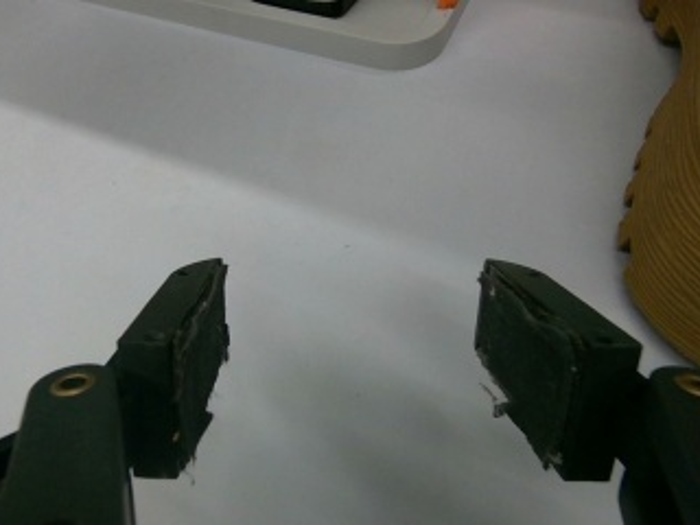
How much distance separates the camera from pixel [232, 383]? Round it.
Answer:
5 in
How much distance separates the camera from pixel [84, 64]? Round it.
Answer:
8 in
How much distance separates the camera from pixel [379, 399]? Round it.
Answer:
5 in
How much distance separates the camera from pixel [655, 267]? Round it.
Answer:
5 in
